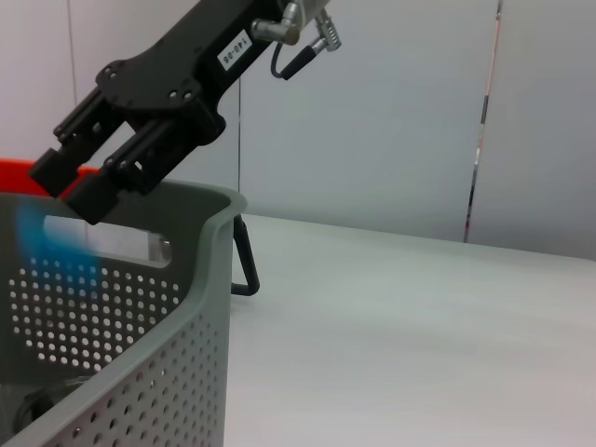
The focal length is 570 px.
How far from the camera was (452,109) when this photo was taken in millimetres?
873

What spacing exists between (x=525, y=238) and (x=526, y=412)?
0.492m

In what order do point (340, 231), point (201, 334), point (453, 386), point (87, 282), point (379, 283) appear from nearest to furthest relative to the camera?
point (201, 334)
point (87, 282)
point (453, 386)
point (379, 283)
point (340, 231)

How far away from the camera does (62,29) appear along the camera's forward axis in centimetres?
55.3

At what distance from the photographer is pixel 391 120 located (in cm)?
89.5

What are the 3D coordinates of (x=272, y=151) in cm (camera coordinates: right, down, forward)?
(-3.1, -12.7, 94.8)

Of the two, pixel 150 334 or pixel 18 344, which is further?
pixel 18 344

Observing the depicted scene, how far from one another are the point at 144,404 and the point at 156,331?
0.034m

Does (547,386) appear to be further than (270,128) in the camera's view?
No

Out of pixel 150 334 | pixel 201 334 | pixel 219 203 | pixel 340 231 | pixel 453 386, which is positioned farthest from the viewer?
pixel 340 231

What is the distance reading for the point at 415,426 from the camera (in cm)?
44.1

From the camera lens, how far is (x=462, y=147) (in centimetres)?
88.5

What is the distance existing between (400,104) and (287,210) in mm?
255

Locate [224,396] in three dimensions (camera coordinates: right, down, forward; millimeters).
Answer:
(-43, 109, 366)

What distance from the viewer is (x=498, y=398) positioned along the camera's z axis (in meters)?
0.481

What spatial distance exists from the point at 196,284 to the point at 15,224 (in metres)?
0.208

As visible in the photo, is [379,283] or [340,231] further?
[340,231]

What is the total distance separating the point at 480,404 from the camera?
0.471 meters

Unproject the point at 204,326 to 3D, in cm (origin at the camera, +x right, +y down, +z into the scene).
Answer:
(-4.8, 5.5, 31.3)

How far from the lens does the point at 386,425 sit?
439 mm

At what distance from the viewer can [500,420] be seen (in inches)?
17.76

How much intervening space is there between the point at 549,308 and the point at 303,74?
502 millimetres

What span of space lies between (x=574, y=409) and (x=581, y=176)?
0.494 metres
